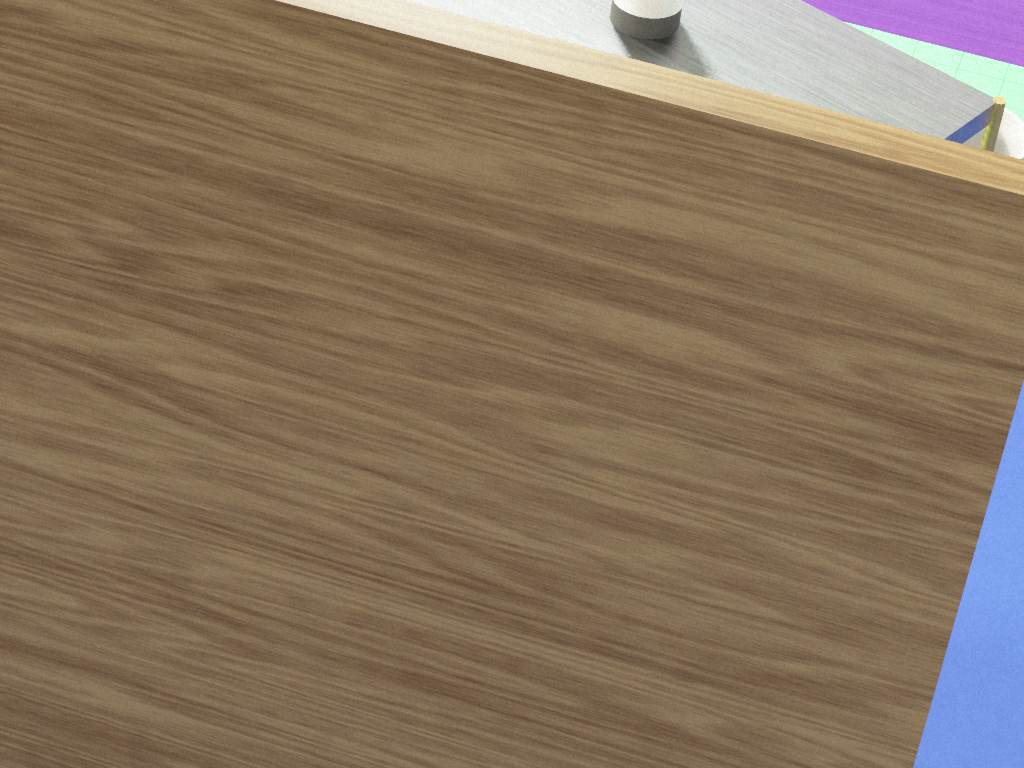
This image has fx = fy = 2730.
The range from the camera to point (235, 473) is 1.05 meters.
The range from the camera to point (244, 285) is 0.99 meters.
The range from the camera to point (923, 78) is 1.66 meters.
The range from the camera to point (981, 76) is 2.04 meters.
The range from the camera to point (233, 710) is 1.13 meters.
The range from the camera to point (832, 54) is 1.67 meters.
